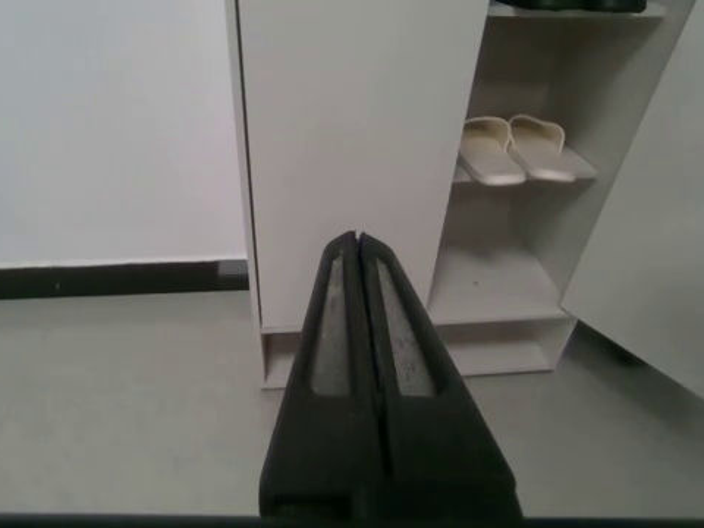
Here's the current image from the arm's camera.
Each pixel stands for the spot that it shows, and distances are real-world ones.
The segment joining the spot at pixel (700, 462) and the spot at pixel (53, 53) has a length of 101.2 cm.
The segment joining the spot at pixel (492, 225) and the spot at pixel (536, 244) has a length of 8.5 cm.
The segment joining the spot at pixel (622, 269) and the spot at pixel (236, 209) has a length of 54.5 cm.
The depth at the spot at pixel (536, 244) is 77.7 cm.
